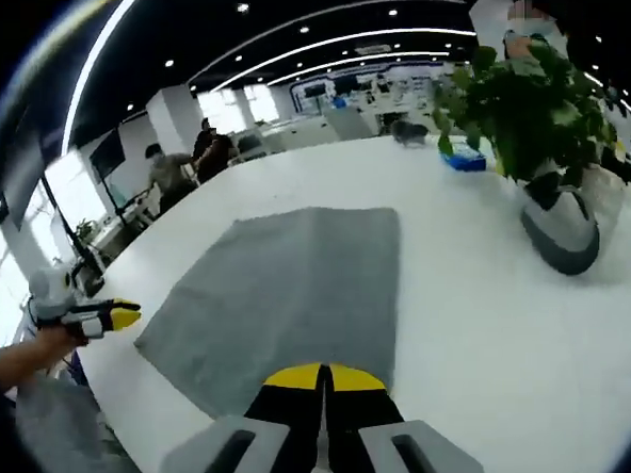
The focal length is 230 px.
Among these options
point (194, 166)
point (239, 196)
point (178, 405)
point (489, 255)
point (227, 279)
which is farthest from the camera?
point (194, 166)

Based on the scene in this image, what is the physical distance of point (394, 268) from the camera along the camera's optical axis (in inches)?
9.87

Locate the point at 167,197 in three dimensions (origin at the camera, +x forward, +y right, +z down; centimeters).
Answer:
(215.2, -167.6, -48.1)

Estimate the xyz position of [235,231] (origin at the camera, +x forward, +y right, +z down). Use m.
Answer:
(0.454, -0.169, -0.012)

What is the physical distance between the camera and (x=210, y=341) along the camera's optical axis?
22.4 centimetres

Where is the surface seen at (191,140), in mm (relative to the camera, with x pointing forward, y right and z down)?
(3324, -2198, -1769)

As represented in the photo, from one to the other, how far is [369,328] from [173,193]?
8.757 feet

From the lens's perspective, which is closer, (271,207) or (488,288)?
(488,288)

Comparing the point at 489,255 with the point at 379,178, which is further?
the point at 379,178

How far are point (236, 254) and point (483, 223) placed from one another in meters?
0.408

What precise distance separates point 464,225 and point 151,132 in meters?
5.000

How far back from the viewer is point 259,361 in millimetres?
190

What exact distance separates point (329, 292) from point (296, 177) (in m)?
0.483

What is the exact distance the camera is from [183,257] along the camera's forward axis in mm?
434

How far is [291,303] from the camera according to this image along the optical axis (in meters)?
0.248

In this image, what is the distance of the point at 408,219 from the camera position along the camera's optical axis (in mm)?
328

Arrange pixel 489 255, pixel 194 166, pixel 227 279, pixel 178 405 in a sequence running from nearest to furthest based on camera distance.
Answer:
pixel 178 405
pixel 489 255
pixel 227 279
pixel 194 166

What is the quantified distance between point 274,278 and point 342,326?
0.406 feet

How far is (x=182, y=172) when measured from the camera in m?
2.223

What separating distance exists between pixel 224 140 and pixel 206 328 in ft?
7.793

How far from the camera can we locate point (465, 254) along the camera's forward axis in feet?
0.774

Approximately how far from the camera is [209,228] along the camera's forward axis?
0.523m

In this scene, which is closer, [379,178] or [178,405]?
[178,405]
